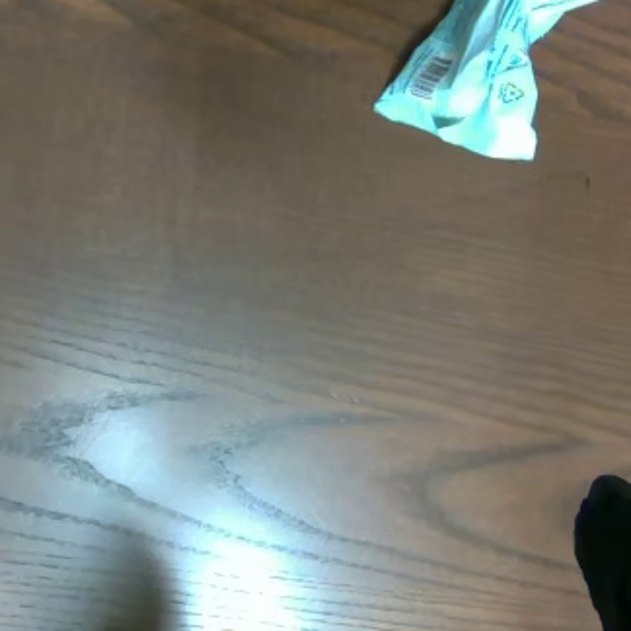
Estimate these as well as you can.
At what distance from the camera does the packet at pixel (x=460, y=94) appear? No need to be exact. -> 29 cm
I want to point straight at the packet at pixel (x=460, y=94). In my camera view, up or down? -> up
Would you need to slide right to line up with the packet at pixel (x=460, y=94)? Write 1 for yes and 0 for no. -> 1
